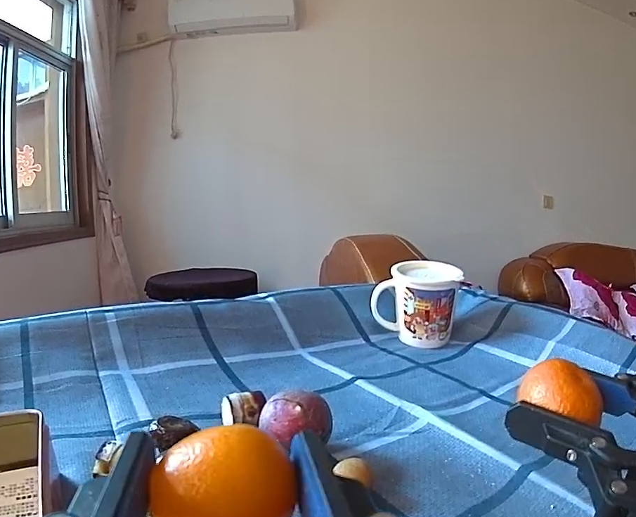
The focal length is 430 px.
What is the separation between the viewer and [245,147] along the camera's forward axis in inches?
100.79

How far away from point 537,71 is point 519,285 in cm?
157.0

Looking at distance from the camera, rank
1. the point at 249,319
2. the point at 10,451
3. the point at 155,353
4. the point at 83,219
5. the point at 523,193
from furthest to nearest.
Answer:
the point at 523,193 → the point at 83,219 → the point at 249,319 → the point at 155,353 → the point at 10,451

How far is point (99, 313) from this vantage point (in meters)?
0.447

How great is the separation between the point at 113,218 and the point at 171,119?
0.740 meters

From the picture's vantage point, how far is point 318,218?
8.614ft

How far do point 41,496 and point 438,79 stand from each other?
2.922m

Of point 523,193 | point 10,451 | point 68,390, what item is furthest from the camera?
point 523,193

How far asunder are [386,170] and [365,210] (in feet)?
0.944

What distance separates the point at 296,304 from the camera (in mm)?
564

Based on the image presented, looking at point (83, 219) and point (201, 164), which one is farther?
point (201, 164)

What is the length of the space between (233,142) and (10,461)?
250.5cm

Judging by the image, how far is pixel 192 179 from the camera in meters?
2.553

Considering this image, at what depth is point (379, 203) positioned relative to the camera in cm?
263.7

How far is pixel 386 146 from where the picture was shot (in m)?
2.608

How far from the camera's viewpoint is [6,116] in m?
1.469

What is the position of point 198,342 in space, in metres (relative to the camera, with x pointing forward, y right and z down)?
(0.460, -0.133, 0.094)

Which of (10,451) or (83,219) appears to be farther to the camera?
(83,219)

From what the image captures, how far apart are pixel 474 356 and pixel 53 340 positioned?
1.623ft

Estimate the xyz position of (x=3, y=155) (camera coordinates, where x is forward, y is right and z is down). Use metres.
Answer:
(1.488, -1.328, -0.526)

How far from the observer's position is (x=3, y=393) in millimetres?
312

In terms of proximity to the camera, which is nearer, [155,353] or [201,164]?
[155,353]

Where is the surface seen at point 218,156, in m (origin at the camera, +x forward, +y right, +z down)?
(2.553, -0.587, -0.639)
